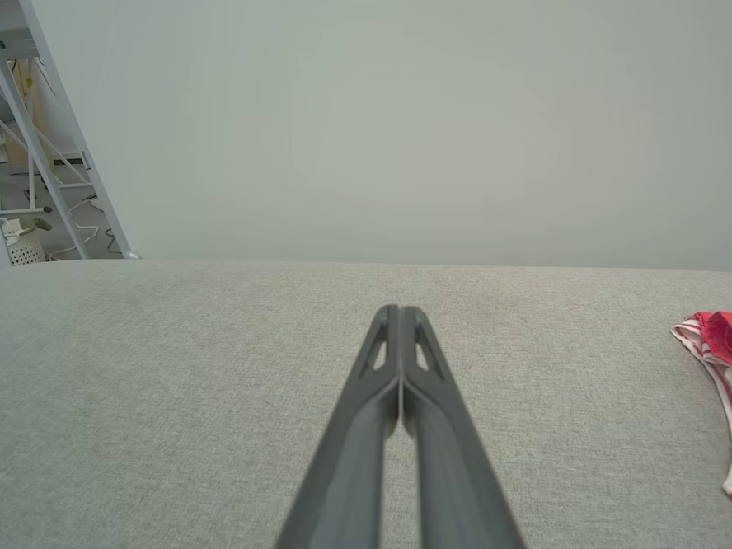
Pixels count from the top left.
Assess if pixel 156,223 is at a larger distance from the camera than pixel 593,477. Answer yes or no. yes
Assess if pixel 588,452 is at a larger distance from the camera than pixel 544,134. Answer yes or no. no
Assess if pixel 729,536 is at a larger distance from the camera than pixel 415,285. Answer yes or no. no
Depth estimate for pixel 537,145, please. 56.3 cm
Measure pixel 415,285 to pixel 593,477, straight line. 24.7 cm
